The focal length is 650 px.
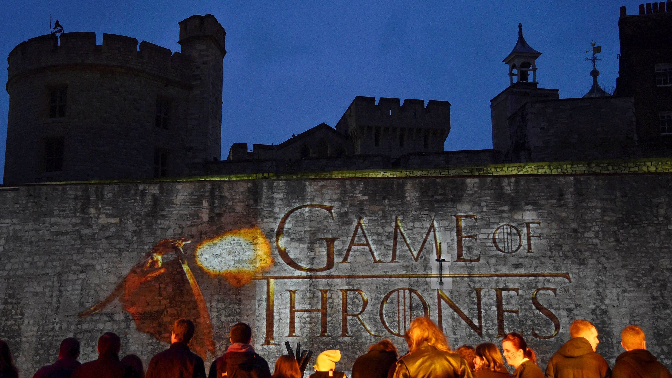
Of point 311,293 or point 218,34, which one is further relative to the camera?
point 218,34

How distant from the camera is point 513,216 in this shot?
15508 mm

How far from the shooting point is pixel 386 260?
15.4 metres

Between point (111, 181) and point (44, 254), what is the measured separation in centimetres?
240

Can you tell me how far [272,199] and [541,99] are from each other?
16299mm

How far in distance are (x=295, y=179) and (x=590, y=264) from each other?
7.25 metres

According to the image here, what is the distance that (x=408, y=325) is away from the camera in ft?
48.7

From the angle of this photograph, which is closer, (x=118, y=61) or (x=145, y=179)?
(x=145, y=179)

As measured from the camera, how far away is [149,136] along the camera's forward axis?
68.8 ft

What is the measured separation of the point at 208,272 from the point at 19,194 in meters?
5.31

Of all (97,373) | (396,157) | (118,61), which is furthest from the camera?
(396,157)

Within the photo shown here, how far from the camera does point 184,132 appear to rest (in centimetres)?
2189

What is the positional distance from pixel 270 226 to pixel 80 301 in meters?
4.84

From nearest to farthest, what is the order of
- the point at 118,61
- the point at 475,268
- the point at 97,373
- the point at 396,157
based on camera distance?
1. the point at 97,373
2. the point at 475,268
3. the point at 118,61
4. the point at 396,157

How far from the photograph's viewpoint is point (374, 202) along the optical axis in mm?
15828

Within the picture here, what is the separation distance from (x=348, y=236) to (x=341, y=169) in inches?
163

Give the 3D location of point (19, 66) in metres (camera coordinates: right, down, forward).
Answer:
(-10.25, -3.96, 21.02)

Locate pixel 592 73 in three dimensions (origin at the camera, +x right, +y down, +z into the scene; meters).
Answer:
(18.00, -8.14, 45.56)

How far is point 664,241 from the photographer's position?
15117 millimetres

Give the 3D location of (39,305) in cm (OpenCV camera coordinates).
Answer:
(-708, 279, 1547)

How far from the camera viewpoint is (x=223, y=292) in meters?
15.4

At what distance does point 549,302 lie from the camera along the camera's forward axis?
14859mm
